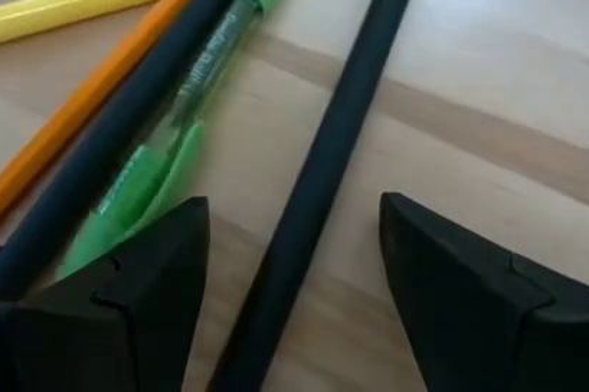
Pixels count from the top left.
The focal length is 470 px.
* **fingertip distance (the black pen near (330, 147)) (millimetres):** 19
* **fingertip distance (the green pen near (222, 61)) (millimetres):** 46
* **fingertip distance (the orange pencil near (92, 104)) (millimetres):** 61
